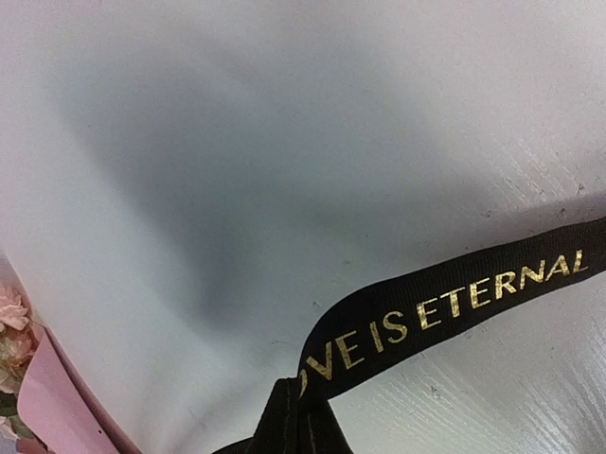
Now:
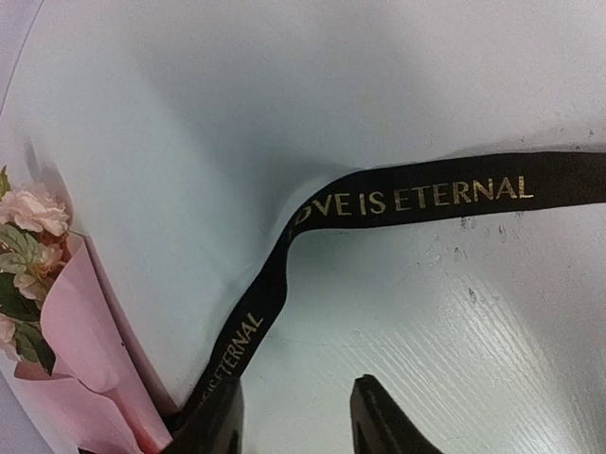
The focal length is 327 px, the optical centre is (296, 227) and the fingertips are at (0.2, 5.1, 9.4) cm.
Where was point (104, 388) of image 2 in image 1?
out of view
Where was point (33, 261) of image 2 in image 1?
[3, 358]
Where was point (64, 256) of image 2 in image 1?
[34, 344]
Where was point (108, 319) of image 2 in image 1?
[81, 408]
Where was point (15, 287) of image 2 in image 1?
out of view
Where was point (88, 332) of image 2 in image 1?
[64, 425]
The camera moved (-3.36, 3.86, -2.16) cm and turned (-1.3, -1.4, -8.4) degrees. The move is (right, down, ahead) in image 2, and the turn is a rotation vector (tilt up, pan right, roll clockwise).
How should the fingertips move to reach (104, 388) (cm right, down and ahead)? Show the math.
Same point in image 1: out of view, so can't triangulate
Estimated depth: about 19.6 cm
Right of the camera: about -14.4 cm
Down from the camera: about 12.1 cm
From the fingertips = (right, down, depth) - fingertips = (-14.4, 12.1, 19.6) - (0.2, 5.1, 9.4) = (-14.6, 7.0, 10.2) cm
Between the fingers? no
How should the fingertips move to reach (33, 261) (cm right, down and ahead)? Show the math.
Same point in image 1: (3, 358)
Lens distortion: too large to triangulate
Estimated depth: about 20.1 cm
Right of the camera: about -20.9 cm
Down from the camera: about 2.7 cm
From the fingertips = (right, down, depth) - fingertips = (-20.9, 2.7, 20.1) - (0.2, 5.1, 9.4) = (-21.1, -2.4, 10.7) cm
Between the fingers? no
